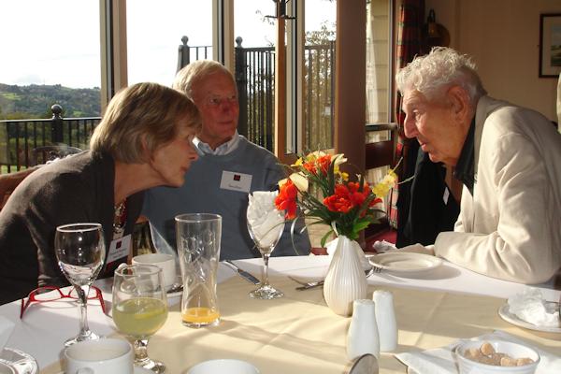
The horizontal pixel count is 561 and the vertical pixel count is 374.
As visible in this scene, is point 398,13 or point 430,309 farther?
point 398,13

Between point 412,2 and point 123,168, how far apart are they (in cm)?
499

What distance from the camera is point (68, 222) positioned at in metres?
1.61

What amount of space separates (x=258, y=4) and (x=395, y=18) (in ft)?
8.82

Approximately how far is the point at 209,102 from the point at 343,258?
1.39 m

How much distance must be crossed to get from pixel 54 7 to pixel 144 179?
4.26 ft

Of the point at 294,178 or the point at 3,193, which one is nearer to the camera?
the point at 294,178

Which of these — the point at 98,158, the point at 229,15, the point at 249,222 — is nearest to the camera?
the point at 249,222

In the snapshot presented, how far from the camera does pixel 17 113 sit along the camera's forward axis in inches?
109

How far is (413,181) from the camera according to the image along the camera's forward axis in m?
3.39

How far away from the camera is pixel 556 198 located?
5.58 feet

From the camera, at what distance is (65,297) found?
1375mm

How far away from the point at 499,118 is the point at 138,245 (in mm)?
2234

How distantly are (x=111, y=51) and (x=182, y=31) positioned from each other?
584 mm

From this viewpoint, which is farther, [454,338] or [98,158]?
[98,158]

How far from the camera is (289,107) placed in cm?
507

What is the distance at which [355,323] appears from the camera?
1010 millimetres

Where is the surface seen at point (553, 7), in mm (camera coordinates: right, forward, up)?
(2887, 6402, 1897)

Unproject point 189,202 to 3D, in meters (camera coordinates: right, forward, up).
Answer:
(-0.36, 2.39, -0.06)

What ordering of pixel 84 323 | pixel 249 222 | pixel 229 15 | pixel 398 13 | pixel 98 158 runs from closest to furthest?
pixel 84 323 → pixel 249 222 → pixel 98 158 → pixel 229 15 → pixel 398 13

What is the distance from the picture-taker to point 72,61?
2.99 m

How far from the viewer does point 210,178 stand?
7.94ft

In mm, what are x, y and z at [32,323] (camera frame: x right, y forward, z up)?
(-496, 1207, -274)
